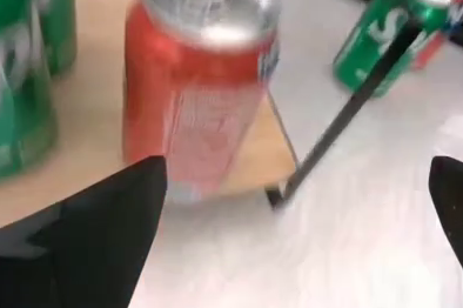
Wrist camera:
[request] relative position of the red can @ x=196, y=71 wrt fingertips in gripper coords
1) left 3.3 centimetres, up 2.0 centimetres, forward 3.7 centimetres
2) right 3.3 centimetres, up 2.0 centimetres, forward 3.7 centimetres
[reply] 1
